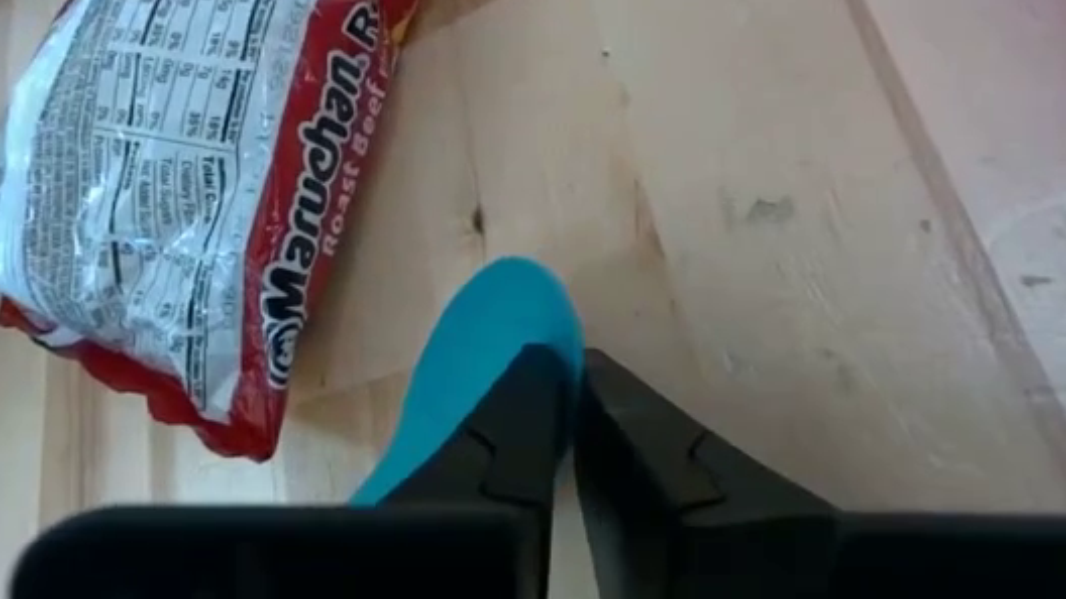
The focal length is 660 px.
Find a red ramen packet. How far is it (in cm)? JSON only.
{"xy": [184, 142], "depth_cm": 12.2}
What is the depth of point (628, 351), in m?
0.113
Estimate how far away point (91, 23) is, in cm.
13.2
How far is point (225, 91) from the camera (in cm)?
12.1
